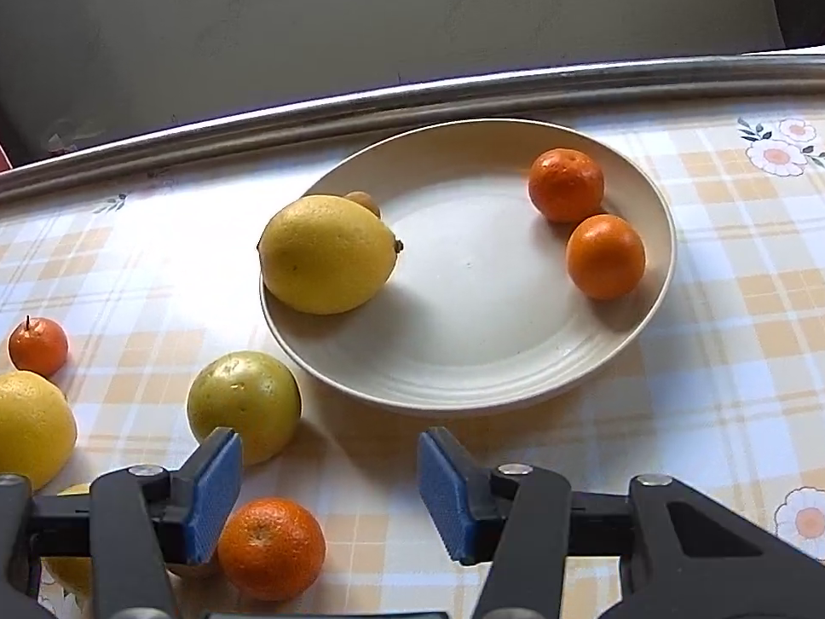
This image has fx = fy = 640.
- Which side of the image, left or right, is nearer to the stemmed mandarin @ (37,345)?
- left
- If the camera may only move in a straight line, which of the bigger yellow citrus @ (16,428) or the long metal pole @ (331,105) is the longer trip to bump?
- the long metal pole
- If you read the image row by row starting at the bottom edge, which of the bigger yellow citrus @ (16,428) or the large yellow lemon @ (328,253) comes up first?
- the bigger yellow citrus
- In a selfie-style mirrored version of this photo, is the stemmed mandarin @ (37,345) on the left side?
- no
- To drag a selection box from the center of the long metal pole @ (331,105) to the center of the yellow-green citrus @ (245,407) in top-origin pixel coordinates, would the y displacement be positive or negative?
- positive
- In the camera image, is it false that the long metal pole @ (331,105) isn't on the bigger yellow citrus @ (16,428)'s left?
- no
